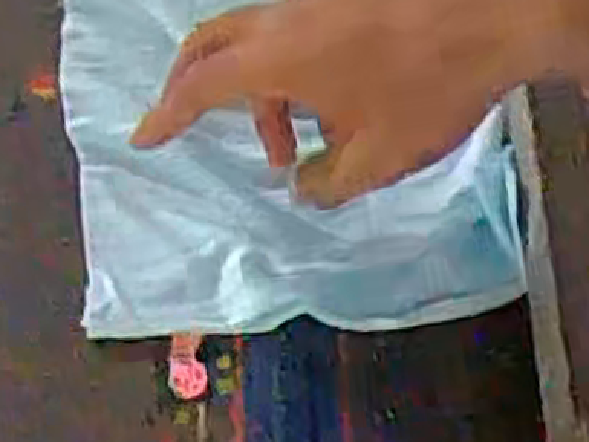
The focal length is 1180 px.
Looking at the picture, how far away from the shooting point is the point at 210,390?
0.505 metres

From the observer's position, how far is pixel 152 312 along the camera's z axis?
20.29 inches

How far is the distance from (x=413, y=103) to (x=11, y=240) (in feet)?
0.664

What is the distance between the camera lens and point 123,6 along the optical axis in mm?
588

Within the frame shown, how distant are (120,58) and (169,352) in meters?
0.154

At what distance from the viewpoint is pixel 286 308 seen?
0.510 meters

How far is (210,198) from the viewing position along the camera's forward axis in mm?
536

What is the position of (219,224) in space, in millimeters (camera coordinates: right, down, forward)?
(-34, 1, 530)

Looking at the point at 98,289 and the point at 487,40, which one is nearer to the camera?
the point at 487,40

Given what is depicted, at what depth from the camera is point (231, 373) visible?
0.506m

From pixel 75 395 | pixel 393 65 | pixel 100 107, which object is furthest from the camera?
pixel 100 107

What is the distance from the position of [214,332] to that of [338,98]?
0.405 feet

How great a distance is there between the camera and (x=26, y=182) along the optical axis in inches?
21.49

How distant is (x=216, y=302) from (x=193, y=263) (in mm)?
21

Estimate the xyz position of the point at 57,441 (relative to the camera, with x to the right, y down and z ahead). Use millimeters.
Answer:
(-101, 94, 499)

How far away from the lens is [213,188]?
53.8cm

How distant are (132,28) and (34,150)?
0.266ft

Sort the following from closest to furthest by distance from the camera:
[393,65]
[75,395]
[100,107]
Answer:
[393,65]
[75,395]
[100,107]

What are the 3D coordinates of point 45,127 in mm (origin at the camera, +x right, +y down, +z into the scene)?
(-118, -44, 558)

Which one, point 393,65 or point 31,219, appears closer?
point 393,65

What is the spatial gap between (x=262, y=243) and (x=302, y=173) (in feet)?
0.236

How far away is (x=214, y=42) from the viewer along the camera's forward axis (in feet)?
1.582
